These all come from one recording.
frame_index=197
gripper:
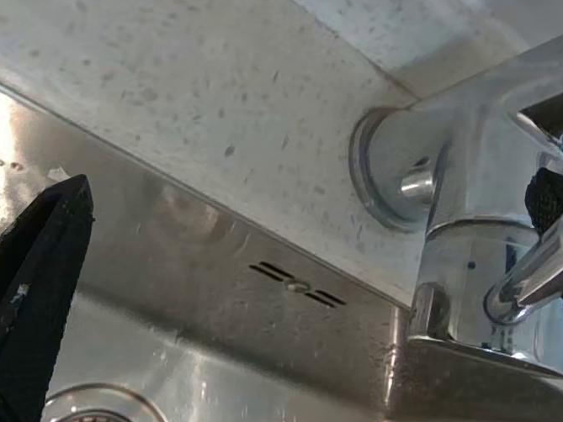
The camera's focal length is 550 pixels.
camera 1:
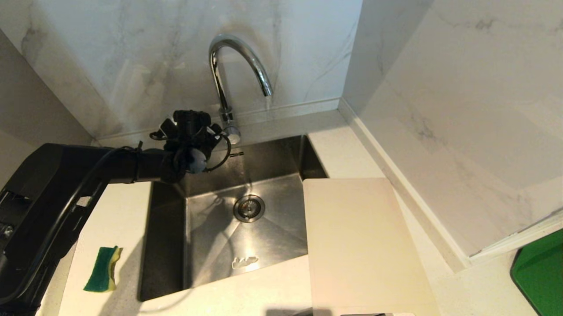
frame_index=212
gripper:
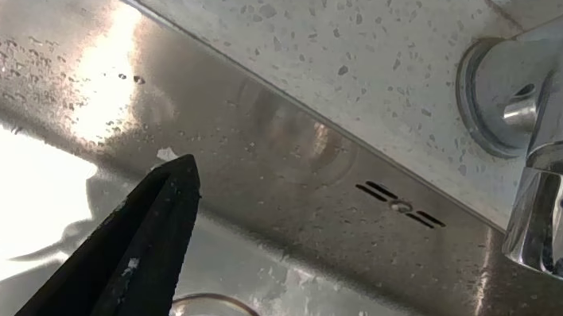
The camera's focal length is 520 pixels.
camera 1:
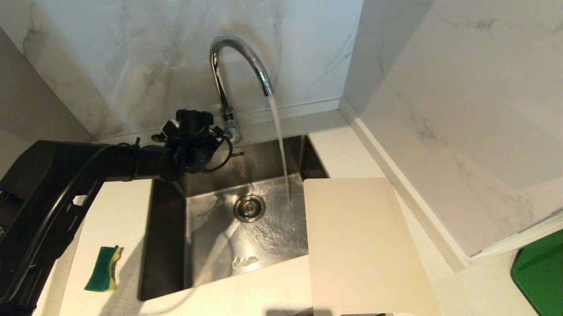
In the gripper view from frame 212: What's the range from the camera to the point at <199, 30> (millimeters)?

186 mm

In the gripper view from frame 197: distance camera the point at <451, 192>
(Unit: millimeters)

178 mm

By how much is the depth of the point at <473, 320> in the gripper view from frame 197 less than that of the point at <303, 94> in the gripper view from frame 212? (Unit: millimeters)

44 mm

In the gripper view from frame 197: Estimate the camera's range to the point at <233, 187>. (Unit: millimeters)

203 mm

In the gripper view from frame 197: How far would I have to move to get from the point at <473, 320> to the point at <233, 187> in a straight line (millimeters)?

96 mm

